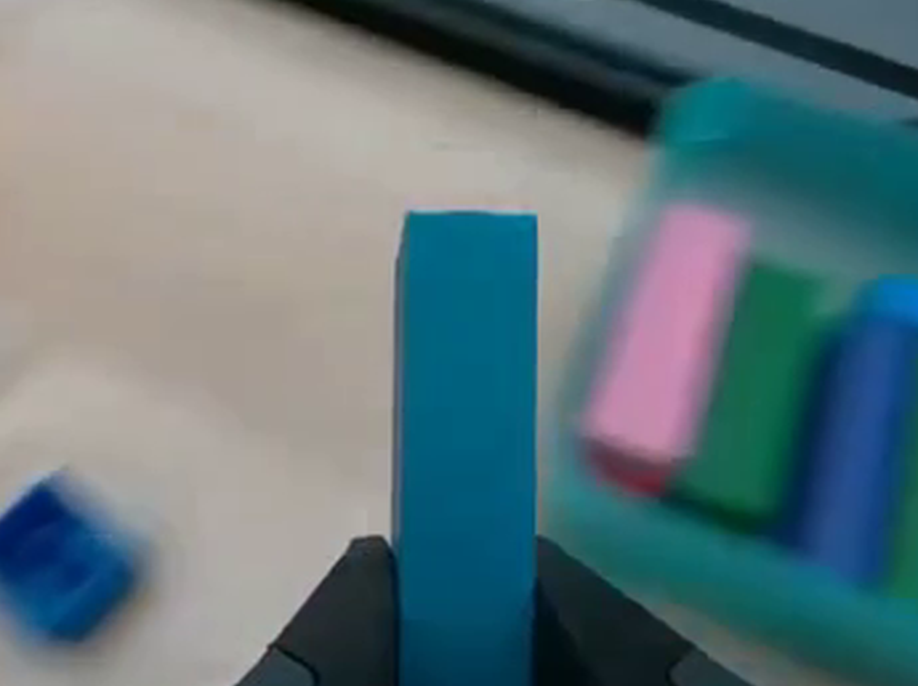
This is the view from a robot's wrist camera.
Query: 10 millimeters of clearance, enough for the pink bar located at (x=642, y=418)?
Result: no
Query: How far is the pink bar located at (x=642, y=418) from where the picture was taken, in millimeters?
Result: 203 millimeters
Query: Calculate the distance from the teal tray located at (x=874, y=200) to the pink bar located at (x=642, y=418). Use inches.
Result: 3.9 inches
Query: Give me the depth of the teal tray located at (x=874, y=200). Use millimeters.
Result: 233 millimeters
